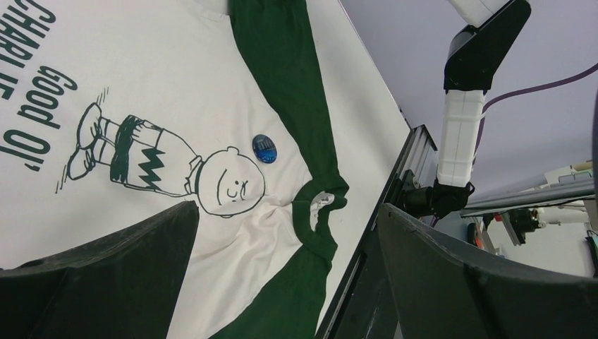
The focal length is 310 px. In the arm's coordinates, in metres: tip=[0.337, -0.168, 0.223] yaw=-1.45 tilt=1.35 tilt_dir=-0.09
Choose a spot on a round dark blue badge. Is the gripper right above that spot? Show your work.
Round dark blue badge: at (264, 147)
Where the gripper would land: (141, 248)
Offset right in the picture: about 0.135 m
Offset up in the picture: about 0.154 m
Picture right, in the arm's axes = (cos(yaw), sin(yaw)) = (cos(-1.45), sin(-1.45)) = (0.121, -0.993)
Picture up, in the arm's axes = (-sin(yaw), cos(yaw)) = (0.993, 0.121)
Move = offset right * picture right + offset up * picture up = 0.135 * (0.121, -0.993) + 0.154 * (0.993, 0.121) = (0.169, -0.115) m
Goal = tip + move = (0.337, -0.168) + (0.169, -0.115) = (0.506, -0.283) m
Distance to move = sqrt(0.169^2 + (-0.115)^2) = 0.204 m
Lined up (within 0.02 m)? 0.204 >= 0.02, so no
